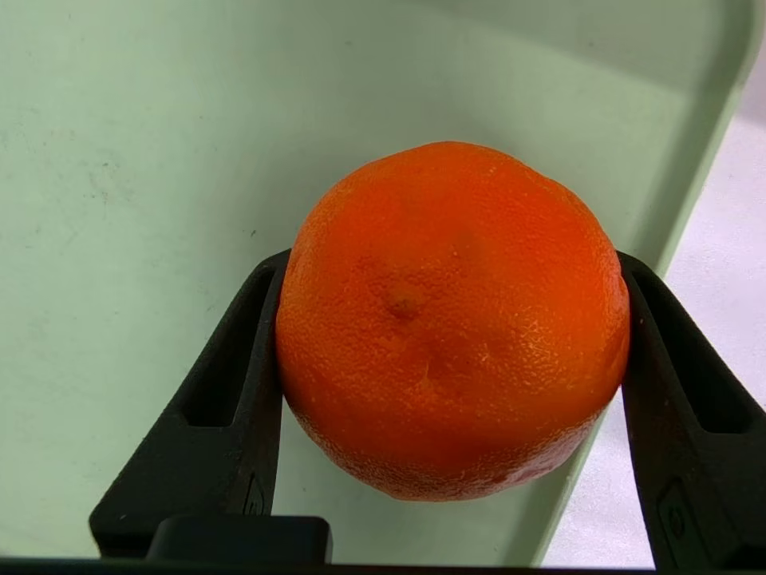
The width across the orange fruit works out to 0.062 meters.
